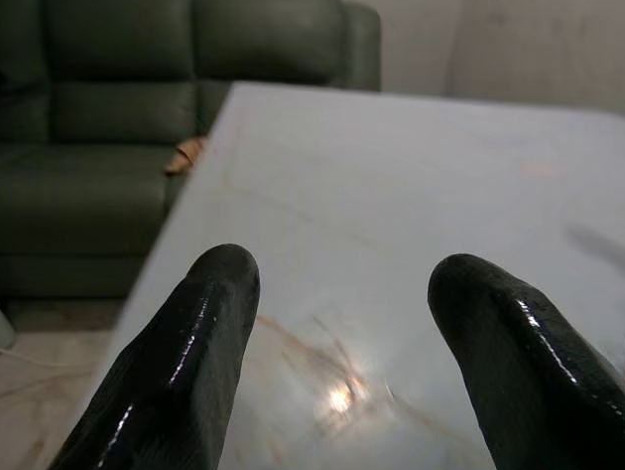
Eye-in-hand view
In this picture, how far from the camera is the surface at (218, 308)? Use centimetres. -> 7.1 cm
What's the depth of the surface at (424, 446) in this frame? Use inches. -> 6.5 in
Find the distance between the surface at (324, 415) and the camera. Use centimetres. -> 17.6 cm
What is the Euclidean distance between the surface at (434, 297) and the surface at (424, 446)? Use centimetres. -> 9.6 cm
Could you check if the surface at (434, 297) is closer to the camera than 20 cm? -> yes
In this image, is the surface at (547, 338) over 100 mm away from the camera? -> no
